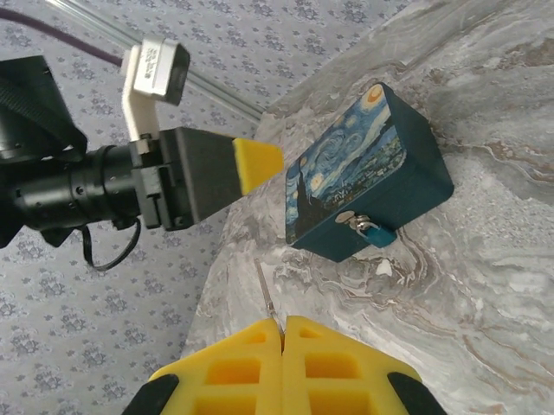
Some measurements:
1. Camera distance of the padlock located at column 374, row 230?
350 mm
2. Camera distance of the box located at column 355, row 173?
333 mm
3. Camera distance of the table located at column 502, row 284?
252 mm
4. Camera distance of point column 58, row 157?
248 mm
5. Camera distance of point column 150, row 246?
796 mm
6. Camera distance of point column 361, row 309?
359 mm
